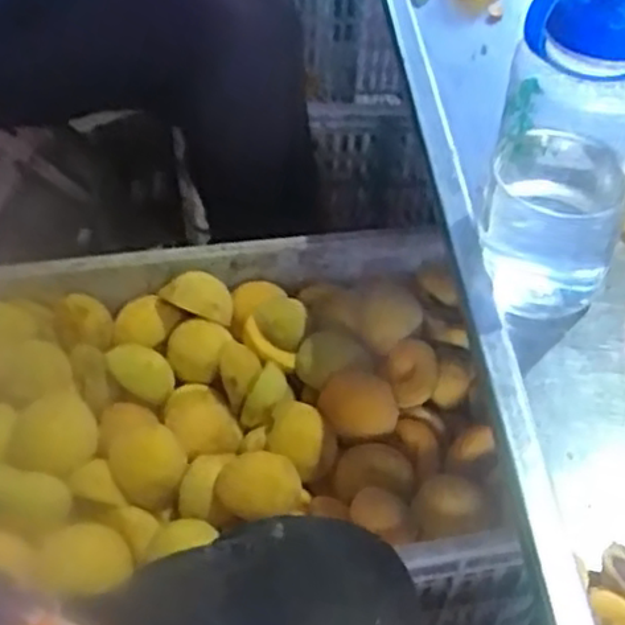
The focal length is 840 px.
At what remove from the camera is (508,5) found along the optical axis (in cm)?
89.1

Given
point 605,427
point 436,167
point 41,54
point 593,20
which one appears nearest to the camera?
point 593,20

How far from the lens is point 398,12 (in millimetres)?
788

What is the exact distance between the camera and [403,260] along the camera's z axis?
864 mm

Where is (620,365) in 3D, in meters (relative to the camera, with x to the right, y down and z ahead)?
(0.206, 0.037, 0.556)

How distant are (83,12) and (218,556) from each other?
26.25 inches

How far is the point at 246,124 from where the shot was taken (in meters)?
0.985

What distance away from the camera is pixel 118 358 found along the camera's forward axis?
29.96 inches

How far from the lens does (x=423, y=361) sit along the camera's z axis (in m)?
0.770

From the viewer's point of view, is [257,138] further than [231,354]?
Yes

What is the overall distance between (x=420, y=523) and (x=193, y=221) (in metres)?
0.644

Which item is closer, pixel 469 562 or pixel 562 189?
pixel 562 189

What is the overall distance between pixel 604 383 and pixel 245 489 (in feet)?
0.916

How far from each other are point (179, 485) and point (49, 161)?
28.40 inches

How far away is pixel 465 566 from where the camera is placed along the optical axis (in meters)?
0.645

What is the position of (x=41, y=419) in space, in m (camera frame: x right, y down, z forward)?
(-0.220, 0.089, 0.680)

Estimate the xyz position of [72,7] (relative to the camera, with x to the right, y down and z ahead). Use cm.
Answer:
(-24.8, -31.0, 91.8)

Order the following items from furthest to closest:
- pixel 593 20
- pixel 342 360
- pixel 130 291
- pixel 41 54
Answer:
pixel 41 54
pixel 130 291
pixel 342 360
pixel 593 20

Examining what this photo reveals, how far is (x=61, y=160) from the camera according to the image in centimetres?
125.9

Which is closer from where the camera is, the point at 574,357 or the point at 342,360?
the point at 574,357

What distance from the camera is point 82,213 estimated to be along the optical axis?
1244 millimetres

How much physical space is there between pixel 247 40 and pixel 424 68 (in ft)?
0.794

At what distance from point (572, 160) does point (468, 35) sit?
1.055 ft
